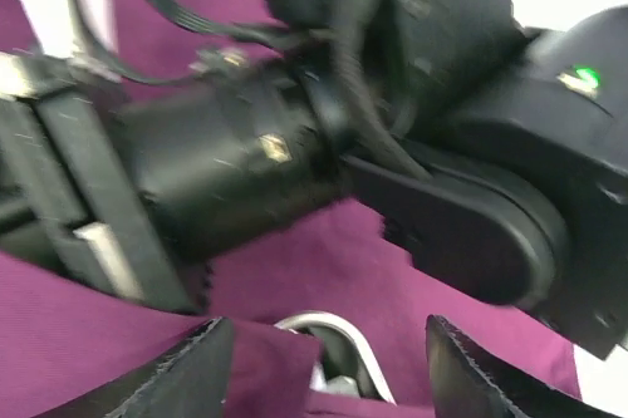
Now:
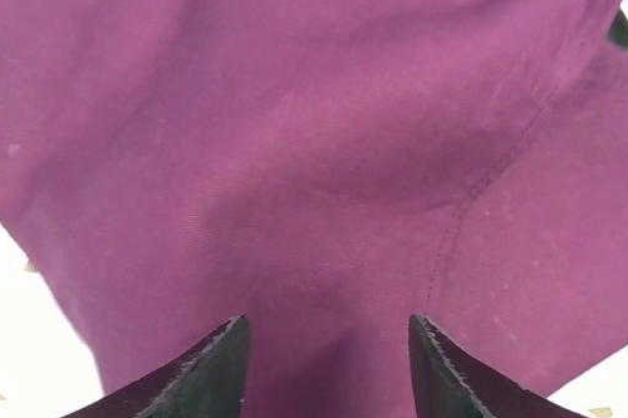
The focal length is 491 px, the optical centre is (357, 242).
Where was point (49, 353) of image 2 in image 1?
out of view
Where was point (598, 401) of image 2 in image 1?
out of view
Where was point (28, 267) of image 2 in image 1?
out of view
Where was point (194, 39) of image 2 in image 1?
out of view
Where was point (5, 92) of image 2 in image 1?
out of view
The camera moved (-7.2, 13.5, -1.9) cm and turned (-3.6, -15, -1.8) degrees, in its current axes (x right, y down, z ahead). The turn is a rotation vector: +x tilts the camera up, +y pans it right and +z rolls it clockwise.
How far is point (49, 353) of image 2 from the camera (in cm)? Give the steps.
Same point in image 1: out of view, so can't triangulate
Depth by eye: about 20.1 cm
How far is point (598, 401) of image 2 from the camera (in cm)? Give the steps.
Same point in image 1: out of view, so can't triangulate
Depth by eye: about 27.5 cm
